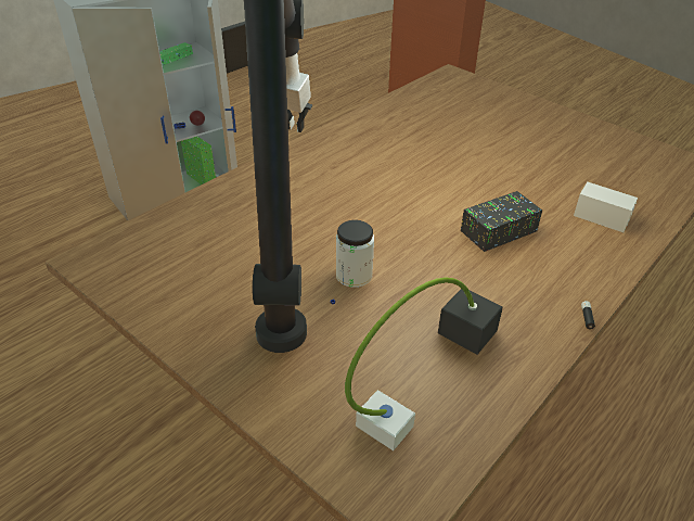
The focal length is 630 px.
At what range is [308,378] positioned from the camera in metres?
1.16

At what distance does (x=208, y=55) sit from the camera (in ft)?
8.79

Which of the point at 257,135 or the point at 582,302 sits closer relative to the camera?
the point at 257,135

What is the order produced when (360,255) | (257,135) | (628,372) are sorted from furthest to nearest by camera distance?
(628,372) > (360,255) > (257,135)

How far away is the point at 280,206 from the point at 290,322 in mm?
250

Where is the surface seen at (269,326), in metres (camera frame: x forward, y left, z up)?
(1.195, 0.145, -0.124)

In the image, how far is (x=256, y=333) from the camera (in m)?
1.21

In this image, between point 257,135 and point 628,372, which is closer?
point 257,135

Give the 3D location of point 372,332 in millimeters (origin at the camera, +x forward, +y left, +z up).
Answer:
(999, -41, -115)

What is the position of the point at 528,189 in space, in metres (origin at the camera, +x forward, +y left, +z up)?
(1.649, -0.484, 0.189)

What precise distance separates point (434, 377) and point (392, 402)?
130mm

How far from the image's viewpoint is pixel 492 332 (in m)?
1.23

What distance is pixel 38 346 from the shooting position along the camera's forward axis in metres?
2.25

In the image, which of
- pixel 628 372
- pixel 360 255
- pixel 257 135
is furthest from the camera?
pixel 628 372

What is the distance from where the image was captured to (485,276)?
138.1cm

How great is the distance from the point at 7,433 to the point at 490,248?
156.8 cm

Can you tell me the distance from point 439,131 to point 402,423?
108.5 cm

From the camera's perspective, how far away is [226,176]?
1672mm

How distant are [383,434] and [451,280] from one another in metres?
0.30

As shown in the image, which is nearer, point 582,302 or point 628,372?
point 582,302

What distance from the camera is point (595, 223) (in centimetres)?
153.6

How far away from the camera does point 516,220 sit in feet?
4.72

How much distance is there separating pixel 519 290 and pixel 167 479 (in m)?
1.18
